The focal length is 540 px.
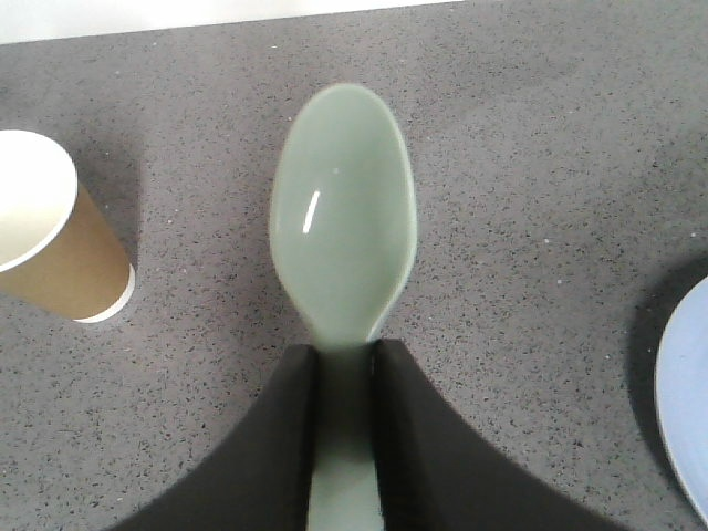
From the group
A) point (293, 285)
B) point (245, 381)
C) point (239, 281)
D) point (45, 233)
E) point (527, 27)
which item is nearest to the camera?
point (293, 285)

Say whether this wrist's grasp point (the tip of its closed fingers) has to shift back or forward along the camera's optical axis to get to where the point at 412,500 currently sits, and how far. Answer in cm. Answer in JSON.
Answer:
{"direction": "back", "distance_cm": 4.9}

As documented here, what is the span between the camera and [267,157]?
454 millimetres

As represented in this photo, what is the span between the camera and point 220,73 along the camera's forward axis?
496mm

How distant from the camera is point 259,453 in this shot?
0.077 metres

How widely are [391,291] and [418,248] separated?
29.1cm

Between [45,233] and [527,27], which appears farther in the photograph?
[527,27]

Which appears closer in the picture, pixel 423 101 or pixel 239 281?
pixel 239 281

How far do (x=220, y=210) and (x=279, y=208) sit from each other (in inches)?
12.27

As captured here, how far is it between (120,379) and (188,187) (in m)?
0.156

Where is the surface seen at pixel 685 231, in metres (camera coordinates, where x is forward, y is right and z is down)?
(0.412, 0.255, -0.007)

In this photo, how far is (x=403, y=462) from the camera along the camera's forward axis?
8.0 cm

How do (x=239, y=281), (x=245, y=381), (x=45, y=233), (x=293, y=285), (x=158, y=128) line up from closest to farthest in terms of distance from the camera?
(x=293, y=285) < (x=45, y=233) < (x=245, y=381) < (x=239, y=281) < (x=158, y=128)

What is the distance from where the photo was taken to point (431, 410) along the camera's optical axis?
8.8 cm

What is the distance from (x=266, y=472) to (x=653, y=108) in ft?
1.632

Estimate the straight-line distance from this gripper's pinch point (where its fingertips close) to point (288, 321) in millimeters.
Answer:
273

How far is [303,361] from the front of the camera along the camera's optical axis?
0.346 ft

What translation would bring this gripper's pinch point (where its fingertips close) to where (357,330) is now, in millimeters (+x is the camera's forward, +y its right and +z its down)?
(1, 3, -10)

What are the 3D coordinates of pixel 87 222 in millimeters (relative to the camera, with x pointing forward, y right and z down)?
(315, -145, -11)

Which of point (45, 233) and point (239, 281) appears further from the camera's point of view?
point (239, 281)

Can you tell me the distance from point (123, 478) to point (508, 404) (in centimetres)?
25.1

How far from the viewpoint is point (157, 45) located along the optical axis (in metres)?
0.511

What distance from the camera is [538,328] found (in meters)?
0.383

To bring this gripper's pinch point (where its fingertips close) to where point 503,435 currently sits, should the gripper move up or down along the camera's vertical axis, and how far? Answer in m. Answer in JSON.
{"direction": "down", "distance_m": 0.094}

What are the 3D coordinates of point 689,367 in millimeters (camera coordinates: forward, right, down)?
(350, 219, 80)

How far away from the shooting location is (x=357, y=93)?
13.4 cm

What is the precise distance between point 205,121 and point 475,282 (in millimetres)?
263
